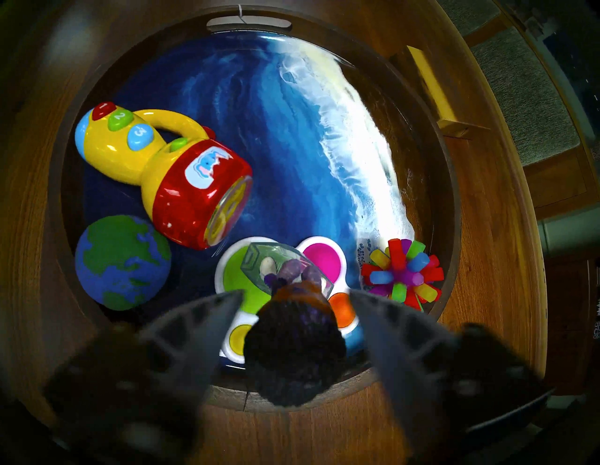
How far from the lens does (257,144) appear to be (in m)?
0.232

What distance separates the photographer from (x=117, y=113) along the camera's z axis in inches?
5.57

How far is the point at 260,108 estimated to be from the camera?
0.241 meters

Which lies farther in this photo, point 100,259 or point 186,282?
point 186,282

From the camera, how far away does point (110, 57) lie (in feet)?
0.555

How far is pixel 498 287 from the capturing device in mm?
330

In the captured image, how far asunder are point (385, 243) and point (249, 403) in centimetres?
20.4

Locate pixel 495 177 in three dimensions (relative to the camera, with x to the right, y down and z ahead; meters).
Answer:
(0.394, -0.104, 0.392)

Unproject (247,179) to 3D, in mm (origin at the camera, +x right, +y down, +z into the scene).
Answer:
(-34, -37, 161)

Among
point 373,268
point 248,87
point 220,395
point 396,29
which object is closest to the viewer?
point 220,395

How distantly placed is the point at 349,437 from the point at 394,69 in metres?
0.458

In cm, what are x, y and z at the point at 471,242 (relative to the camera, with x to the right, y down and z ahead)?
(27.3, 1.8, 32.5)

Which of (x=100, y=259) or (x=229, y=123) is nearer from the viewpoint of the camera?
(x=100, y=259)

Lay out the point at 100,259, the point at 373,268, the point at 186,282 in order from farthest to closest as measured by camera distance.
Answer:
the point at 373,268 > the point at 186,282 > the point at 100,259

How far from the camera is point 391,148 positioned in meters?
0.290

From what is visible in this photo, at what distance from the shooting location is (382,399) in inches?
9.01

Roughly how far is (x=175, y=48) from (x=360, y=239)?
0.305 meters

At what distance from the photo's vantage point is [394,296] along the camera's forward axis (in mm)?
182

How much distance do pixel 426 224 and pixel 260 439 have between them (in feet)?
0.994

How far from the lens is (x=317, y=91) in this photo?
27.0 centimetres

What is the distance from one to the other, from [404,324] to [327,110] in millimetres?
261

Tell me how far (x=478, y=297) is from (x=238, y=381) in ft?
1.164

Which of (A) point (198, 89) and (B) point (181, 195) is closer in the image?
(B) point (181, 195)
